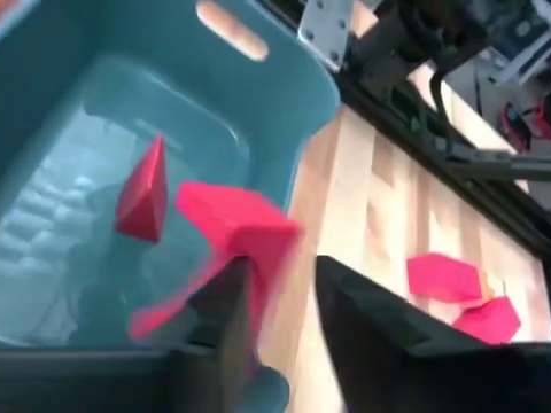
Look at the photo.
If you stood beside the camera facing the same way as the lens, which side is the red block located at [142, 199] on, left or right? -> left
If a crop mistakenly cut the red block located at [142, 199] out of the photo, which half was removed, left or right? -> left
